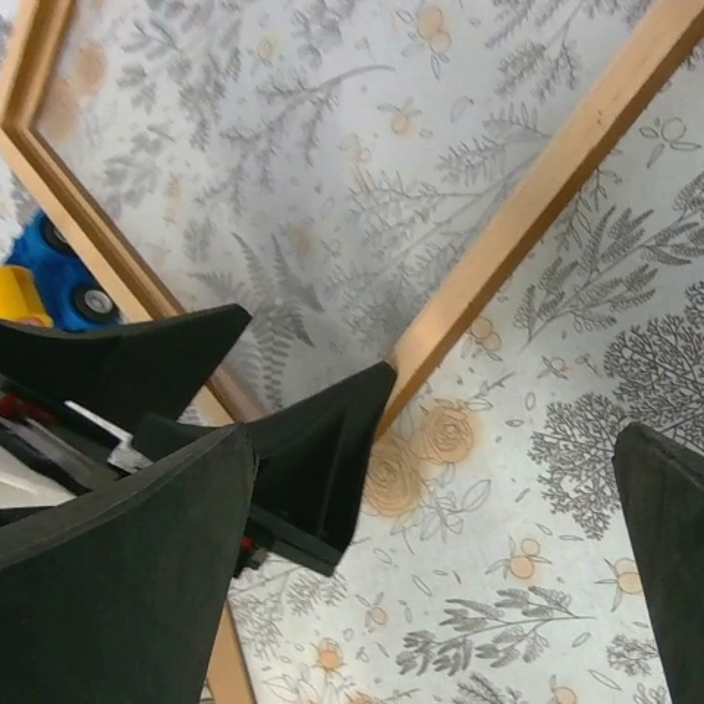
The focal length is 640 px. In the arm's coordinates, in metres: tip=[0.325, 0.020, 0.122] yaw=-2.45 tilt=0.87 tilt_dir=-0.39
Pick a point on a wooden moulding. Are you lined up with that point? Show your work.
Wooden moulding: at (60, 198)
Spot straight below the gripper: (584, 367)
Offset right in the image ≈ -0.317 m
Offset up in the image ≈ 0.085 m
Image right, in the arm's axes = (cos(yaw), sin(yaw)) = (cos(-2.45), sin(-2.45)) = (-0.770, -0.638)
Image up, in the arm's axes = (-sin(yaw), cos(yaw)) = (0.638, -0.770)
Move = offset right · image right + offset up · image up = -0.317 · (-0.770, -0.638) + 0.085 · (0.638, -0.770) = (0.298, 0.137) m
Goal = tip + move = (0.325, 0.020) + (0.298, 0.137) = (0.623, 0.157) m
Distance to move = √(0.298² + 0.137²) = 0.328 m
Lined up (within 0.02 m)? 0.328 ≥ 0.02, so no
